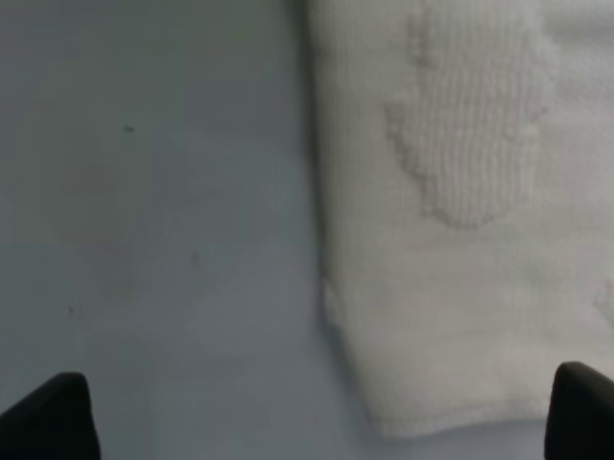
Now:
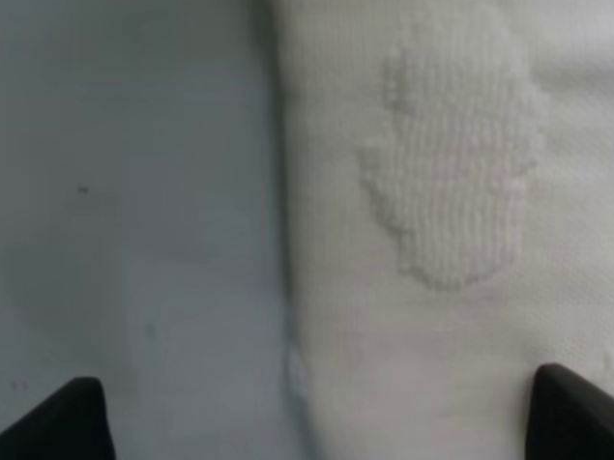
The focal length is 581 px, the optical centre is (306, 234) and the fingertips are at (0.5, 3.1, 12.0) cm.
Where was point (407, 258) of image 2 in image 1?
[430, 201]
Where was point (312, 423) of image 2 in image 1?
[345, 348]
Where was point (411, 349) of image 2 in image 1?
[432, 281]
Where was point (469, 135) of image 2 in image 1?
[487, 87]
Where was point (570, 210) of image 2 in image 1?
[578, 151]
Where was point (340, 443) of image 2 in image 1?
[370, 363]
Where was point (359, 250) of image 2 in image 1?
[386, 195]
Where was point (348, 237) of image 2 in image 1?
[376, 183]
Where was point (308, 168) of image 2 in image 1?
[339, 121]
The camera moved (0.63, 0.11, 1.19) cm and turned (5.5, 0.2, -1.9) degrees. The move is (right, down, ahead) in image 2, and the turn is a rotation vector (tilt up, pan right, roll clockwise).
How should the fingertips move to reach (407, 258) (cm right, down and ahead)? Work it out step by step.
In image 1: (430, 201)
Lens distortion: small
With the camera's turn undone = (430, 201) rotated by (-5.5, -0.2, 1.9) degrees = (428, 261)
Disparity in x = 428 - 407 = 21 px
Pixels from centre = 428 - 306 = 122 px
Depth = (focal length × move right - pixels from centre × move ahead) / disparity = (581 × 0.63 - 122 × 1.19) / 21 = (366.03 - 145.18) / 21 = 220.85 / 21 = 10.5 cm
Right of the camera = (x - centre x) × depth / focal length = (407 - 306) × 10.5 / 581 = 1.8 cm
Down from the camera = (y - centre y) × depth / focal length = (258 - 234) × 10.5 / 581 = 0.4 cm
From the fingertips = (right, down, depth) - fingertips = (1.8, 0.4, 10.5) - (0.5, 3.1, 12.0) = (1.3, -2.7, -1.5) cm
If I closed now, would that point be between the fingertips? no
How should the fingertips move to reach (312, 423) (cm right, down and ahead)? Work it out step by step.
In image 1: (345, 348)
Lens distortion: small
With the camera's turn undone = (345, 348) rotated by (-5.5, -0.2, 1.9) degrees = (339, 408)
Disparity in x = 339 - 312 = 27 px
Pixels from centre = 339 - 306 = 33 px
Depth = (focal length × move right - pixels from centre × move ahead) / disparity = (581 × 0.63 - 33 × 1.19) / 27 = (366.03 - 39.27) / 27 = 326.76 / 27 = 12.1 cm
Right of the camera = (x - centre x) × depth / focal length = (312 - 306) × 12.1 / 581 = 0.1 cm
Down from the camera = (y - centre y) × depth / focal length = (423 - 234) × 12.1 / 581 = 3.9 cm
From the fingertips = (right, down, depth) - fingertips = (0.1, 3.9, 12.1) - (0.5, 3.1, 12.0) = (-0.4, 0.8, 0.1) cm
If I closed now, would that point be between the fingertips? yes
